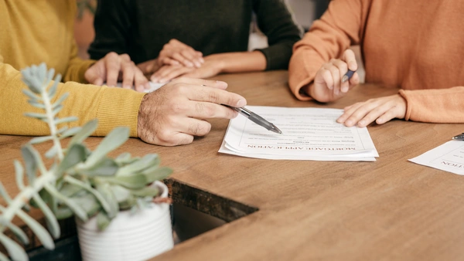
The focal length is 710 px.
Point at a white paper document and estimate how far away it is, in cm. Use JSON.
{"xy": [298, 137], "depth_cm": 104.6}
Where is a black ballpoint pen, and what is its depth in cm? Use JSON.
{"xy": [256, 119], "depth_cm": 105.7}
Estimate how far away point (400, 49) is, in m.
1.438
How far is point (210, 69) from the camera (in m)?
1.498
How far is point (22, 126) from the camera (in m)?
1.065
